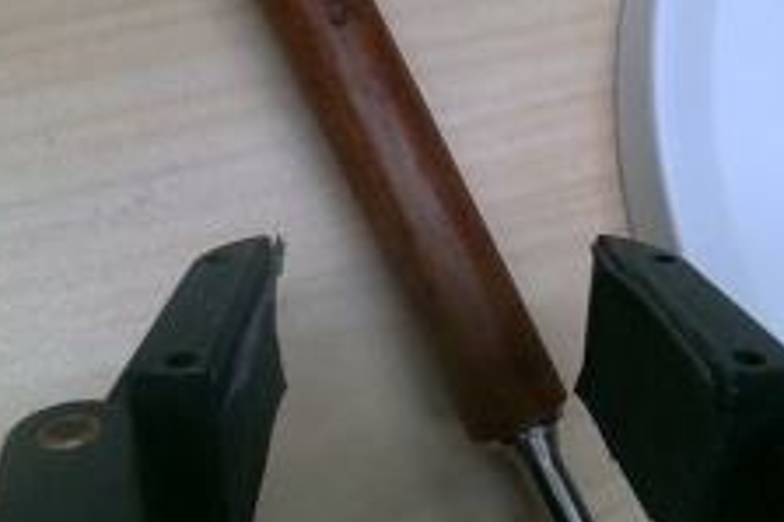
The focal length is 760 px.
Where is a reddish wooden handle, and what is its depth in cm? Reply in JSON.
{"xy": [372, 110], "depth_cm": 12.0}
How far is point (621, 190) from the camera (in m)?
0.141
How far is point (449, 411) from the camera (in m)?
0.129
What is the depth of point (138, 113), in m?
0.128
